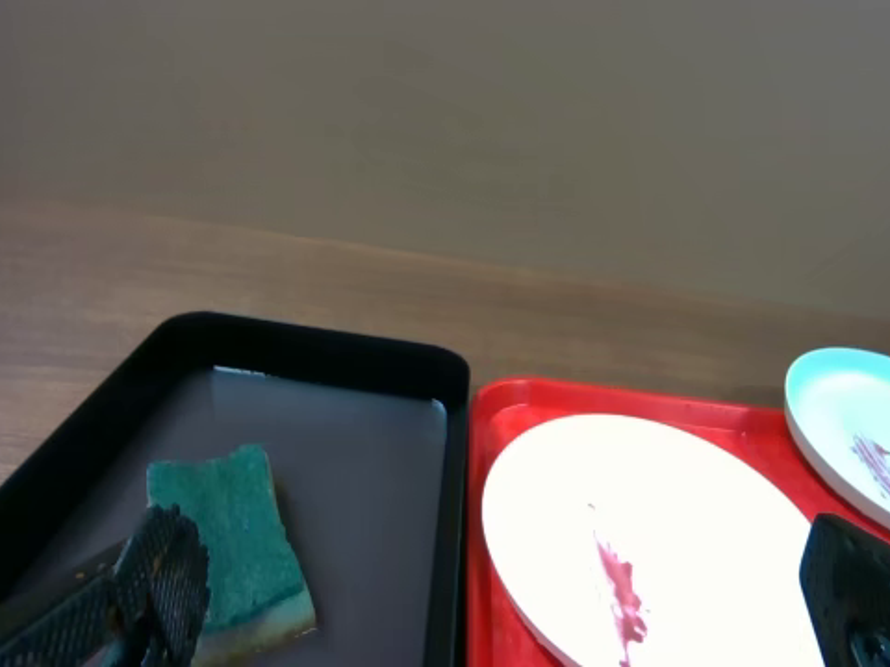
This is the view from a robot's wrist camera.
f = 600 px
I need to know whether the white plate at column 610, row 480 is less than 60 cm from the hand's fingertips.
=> yes
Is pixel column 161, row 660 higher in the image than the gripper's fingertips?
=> no
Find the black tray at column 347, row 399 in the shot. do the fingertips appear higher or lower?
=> lower
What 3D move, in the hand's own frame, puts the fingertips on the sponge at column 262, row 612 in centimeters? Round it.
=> left: 9, then down: 12, then forward: 9
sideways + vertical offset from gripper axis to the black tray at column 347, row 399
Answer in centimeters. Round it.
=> left: 10, then down: 13
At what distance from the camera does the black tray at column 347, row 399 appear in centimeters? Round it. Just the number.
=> 38
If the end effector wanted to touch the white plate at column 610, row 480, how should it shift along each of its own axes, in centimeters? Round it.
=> right: 6, then down: 16, then forward: 21
